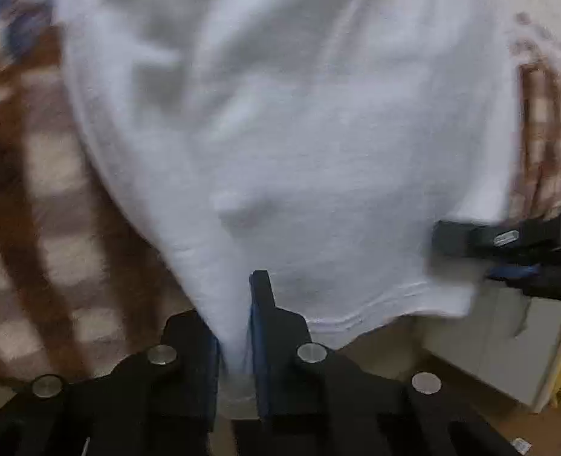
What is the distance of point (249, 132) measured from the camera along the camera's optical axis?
148 millimetres

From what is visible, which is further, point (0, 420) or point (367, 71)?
point (367, 71)

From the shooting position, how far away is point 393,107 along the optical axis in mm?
174

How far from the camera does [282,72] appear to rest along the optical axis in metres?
0.151

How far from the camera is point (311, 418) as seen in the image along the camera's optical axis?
0.071 metres

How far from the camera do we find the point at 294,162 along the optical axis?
0.158 meters

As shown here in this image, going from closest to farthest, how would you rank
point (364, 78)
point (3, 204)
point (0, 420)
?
1. point (0, 420)
2. point (3, 204)
3. point (364, 78)

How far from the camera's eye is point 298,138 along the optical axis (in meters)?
0.157

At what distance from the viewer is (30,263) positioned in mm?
128

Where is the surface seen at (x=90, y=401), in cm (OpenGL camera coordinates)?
(-3.8, -3.8, -6.5)

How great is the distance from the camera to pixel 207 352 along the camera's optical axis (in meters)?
0.088

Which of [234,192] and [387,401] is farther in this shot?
[234,192]

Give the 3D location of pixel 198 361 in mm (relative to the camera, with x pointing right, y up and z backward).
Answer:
(-19, -33, -84)

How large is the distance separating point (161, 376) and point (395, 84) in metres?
0.171

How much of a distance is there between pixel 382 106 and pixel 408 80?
2.7 centimetres

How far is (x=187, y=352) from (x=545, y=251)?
0.239 metres

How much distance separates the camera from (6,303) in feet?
0.418

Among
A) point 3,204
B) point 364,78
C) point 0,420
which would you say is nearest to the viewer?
point 0,420

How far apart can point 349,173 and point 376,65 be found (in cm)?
5.9

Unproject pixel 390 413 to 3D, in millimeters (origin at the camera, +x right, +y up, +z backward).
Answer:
(24, -39, -69)

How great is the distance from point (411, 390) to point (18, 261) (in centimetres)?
14.7

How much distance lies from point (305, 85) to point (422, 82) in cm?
7.4
